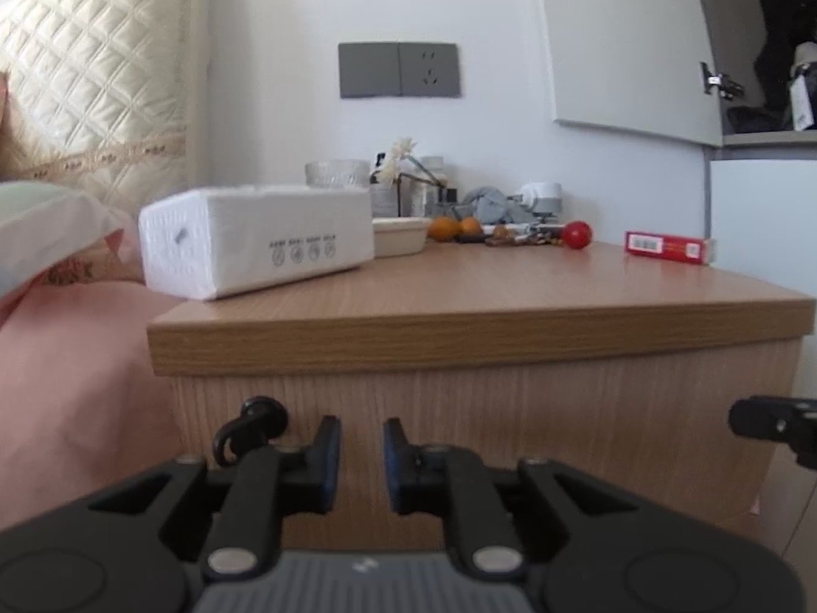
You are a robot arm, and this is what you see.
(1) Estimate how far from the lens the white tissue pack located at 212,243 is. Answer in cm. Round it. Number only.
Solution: 21
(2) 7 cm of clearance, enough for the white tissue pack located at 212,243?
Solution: Yes
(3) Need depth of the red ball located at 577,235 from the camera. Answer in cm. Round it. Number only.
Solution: 41
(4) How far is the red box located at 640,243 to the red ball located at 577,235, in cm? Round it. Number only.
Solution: 7
